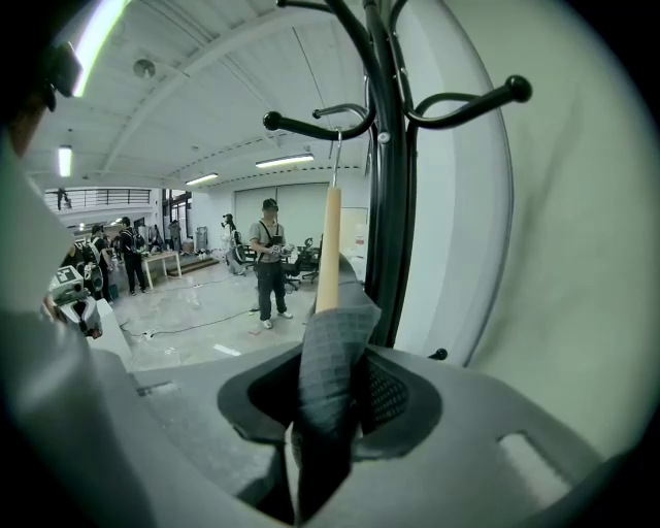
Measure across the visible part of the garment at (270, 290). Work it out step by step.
Real span ≈ 32.9 cm
Edges: (257, 291), (283, 290)
Span in pixels = √((283 − 257)² + (291 − 290)²) = 26 px
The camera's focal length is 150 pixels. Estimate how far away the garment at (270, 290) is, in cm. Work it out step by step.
Distance = focal length × real span / span in pixels = 150 × 32.9 / 26 = 189.8 cm
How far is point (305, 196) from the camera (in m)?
4.04
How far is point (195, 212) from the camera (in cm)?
454.2
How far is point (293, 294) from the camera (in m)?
2.87
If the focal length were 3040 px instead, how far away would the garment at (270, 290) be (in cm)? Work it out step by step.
Distance = focal length × real span / span in pixels = 3040 × 32.9 / 26 = 3846.8 cm
